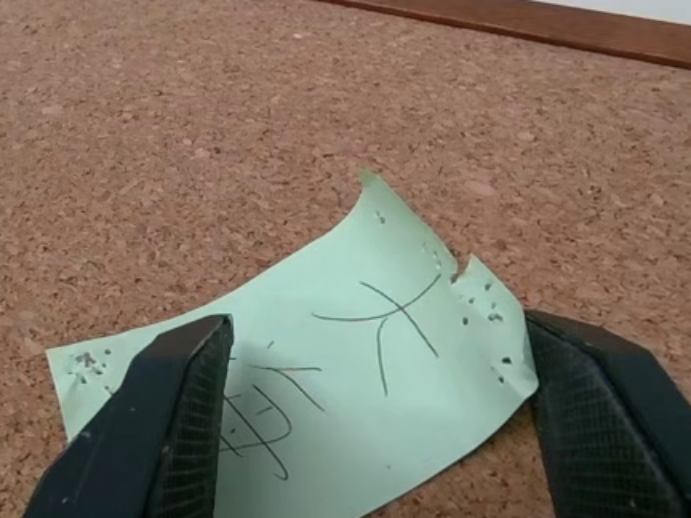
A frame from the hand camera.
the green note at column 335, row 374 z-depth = 0.108 m
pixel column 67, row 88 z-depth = 0.177 m
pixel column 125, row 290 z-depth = 0.122 m
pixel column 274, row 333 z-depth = 0.117 m
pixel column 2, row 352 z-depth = 0.114 m
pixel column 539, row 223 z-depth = 0.126 m
